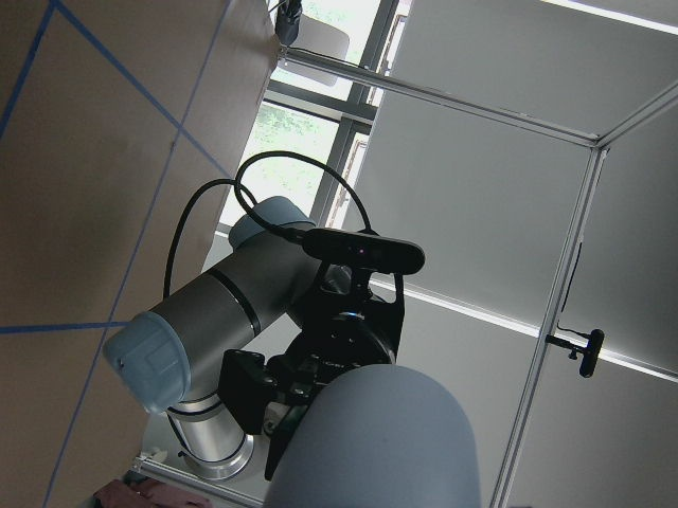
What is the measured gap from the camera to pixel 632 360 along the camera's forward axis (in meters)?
2.344

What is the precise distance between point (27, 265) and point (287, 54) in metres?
0.930

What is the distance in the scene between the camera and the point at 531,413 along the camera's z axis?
122.9 cm

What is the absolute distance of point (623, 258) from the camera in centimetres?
237.1

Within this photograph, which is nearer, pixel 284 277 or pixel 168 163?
pixel 284 277

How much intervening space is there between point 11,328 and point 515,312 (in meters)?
2.180

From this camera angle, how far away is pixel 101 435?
1.048m

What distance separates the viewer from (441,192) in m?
2.459

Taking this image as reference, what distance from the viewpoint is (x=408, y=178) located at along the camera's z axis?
8.130ft

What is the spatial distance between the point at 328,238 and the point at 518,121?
1.147m

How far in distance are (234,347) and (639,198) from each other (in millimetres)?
2503

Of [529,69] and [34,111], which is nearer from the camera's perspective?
[34,111]

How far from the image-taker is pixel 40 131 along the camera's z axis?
0.602 m

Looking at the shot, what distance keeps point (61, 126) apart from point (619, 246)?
8.015ft

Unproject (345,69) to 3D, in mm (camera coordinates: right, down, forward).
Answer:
(18, -503, 1323)

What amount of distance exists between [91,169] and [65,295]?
20.2 cm

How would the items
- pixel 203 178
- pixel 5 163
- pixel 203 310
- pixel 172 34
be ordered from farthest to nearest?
pixel 203 178 > pixel 172 34 > pixel 5 163 > pixel 203 310

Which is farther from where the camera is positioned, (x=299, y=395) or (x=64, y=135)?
(x=64, y=135)

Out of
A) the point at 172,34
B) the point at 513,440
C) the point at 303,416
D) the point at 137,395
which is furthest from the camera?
the point at 513,440

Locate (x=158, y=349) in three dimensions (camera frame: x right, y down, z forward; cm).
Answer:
(-14.7, 7.6, 40.1)

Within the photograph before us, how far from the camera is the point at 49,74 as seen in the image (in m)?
0.586

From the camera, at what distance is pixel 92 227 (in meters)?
0.773

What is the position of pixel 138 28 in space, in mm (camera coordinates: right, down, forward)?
(-297, -337, 725)
